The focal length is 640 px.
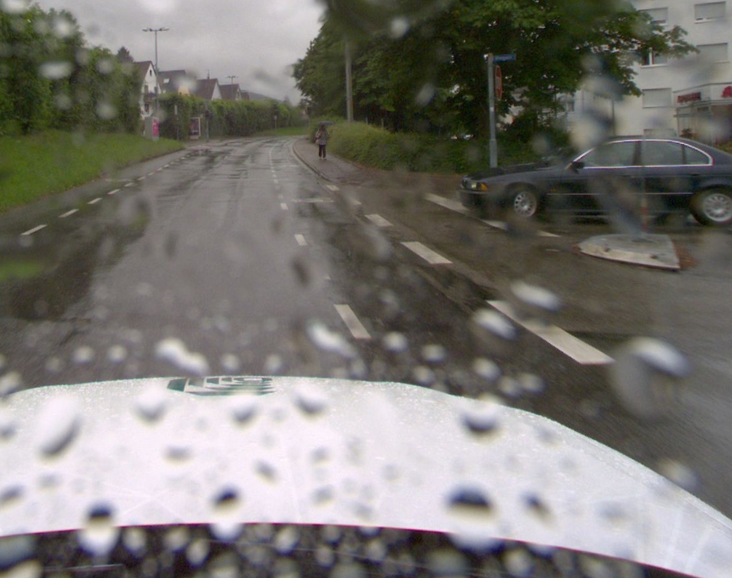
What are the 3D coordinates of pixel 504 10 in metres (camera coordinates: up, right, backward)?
(6.74, 3.37, -15.94)

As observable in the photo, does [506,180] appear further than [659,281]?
Yes

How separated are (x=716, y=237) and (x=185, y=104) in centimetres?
5198

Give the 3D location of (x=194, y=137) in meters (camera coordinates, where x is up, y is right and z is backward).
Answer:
(14.35, -16.92, -60.53)

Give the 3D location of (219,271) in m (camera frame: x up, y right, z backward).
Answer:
(0.16, -1.62, -7.02)

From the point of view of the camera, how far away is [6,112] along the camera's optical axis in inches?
738

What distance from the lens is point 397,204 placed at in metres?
13.4

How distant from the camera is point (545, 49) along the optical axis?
18654 mm

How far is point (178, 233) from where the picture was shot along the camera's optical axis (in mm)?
9270

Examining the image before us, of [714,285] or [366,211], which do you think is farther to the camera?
[366,211]

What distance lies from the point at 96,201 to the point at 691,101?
3941cm

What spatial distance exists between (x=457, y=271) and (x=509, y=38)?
13.8m

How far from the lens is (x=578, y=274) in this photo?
7406mm

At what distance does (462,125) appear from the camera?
898 inches

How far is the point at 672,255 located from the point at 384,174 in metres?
12.0

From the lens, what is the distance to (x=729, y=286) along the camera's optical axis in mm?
7100

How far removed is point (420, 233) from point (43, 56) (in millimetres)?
18802

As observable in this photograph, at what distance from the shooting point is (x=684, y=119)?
4469 cm

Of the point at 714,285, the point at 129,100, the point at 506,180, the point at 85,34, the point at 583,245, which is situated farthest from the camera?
the point at 129,100

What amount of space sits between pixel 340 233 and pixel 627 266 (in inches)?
139

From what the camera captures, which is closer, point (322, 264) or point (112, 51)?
point (322, 264)

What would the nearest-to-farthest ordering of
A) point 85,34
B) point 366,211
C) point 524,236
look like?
point 524,236
point 366,211
point 85,34

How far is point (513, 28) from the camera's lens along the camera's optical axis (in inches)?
740
